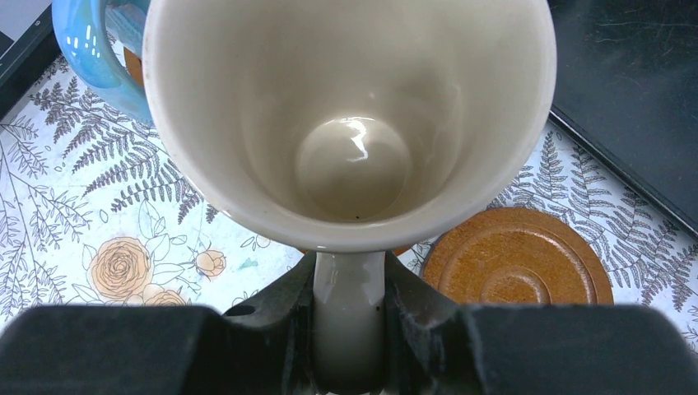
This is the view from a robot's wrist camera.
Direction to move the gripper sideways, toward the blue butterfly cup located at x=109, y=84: left.
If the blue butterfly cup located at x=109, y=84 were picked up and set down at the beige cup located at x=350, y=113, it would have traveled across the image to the right.
